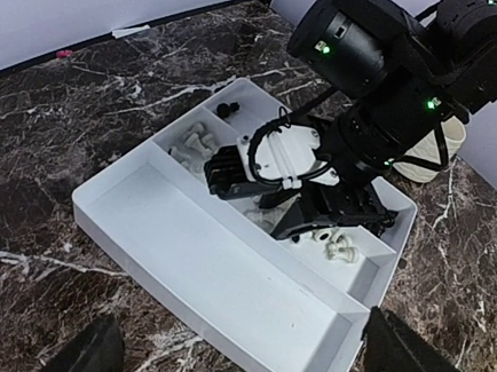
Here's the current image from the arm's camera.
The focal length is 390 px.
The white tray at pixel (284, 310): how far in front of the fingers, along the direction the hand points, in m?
0.166

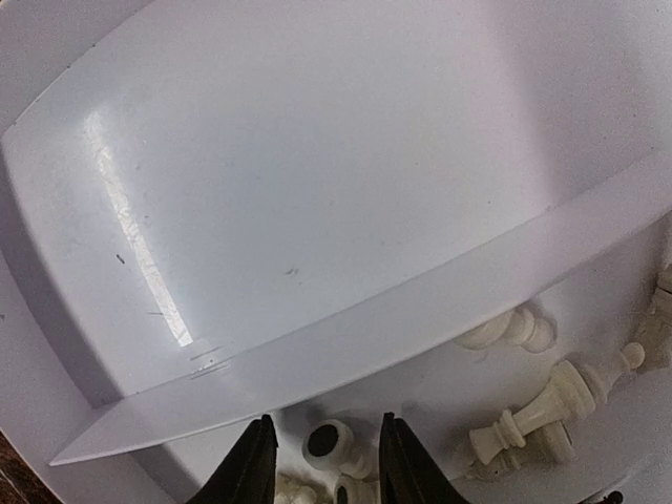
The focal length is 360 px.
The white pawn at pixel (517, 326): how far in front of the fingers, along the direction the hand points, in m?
0.008

